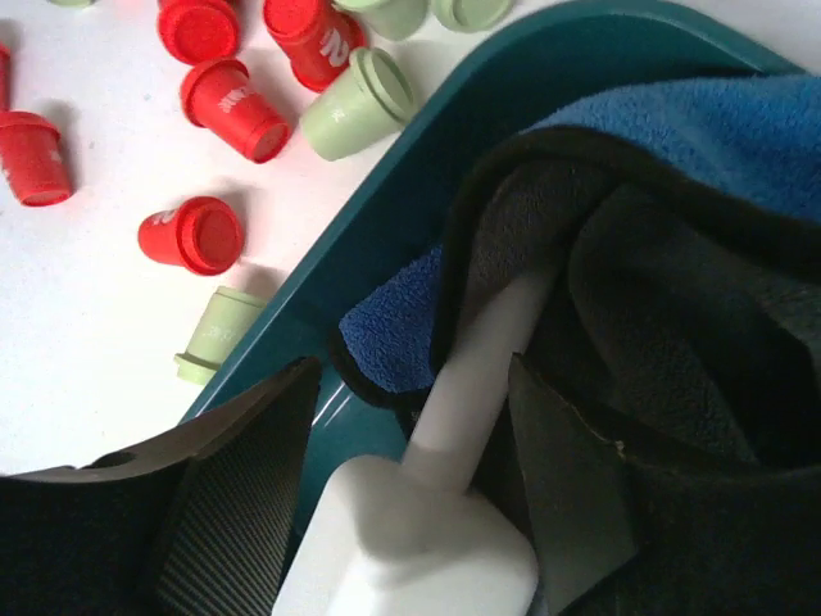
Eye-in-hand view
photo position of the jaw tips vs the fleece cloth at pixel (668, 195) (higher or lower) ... Lower
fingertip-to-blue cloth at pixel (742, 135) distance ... 10 centimetres
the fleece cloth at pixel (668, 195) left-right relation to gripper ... Right
